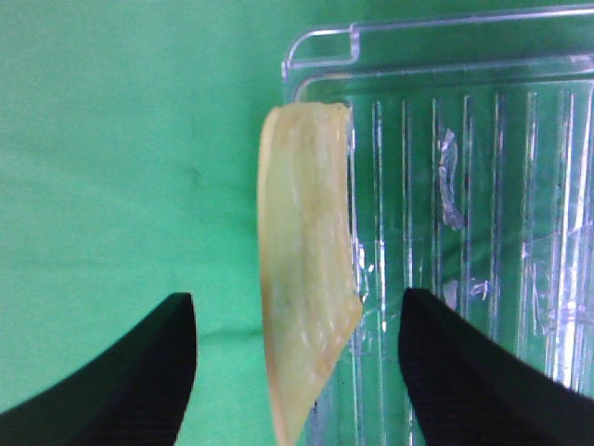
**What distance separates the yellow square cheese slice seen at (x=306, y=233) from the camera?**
around 13.7 cm

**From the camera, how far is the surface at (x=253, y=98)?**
around 17.9 cm

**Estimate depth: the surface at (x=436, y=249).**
around 18.3 cm

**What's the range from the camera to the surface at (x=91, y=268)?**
around 20.5 cm

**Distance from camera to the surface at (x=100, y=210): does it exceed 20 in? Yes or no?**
no

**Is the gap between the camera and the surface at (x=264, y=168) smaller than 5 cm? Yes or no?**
no

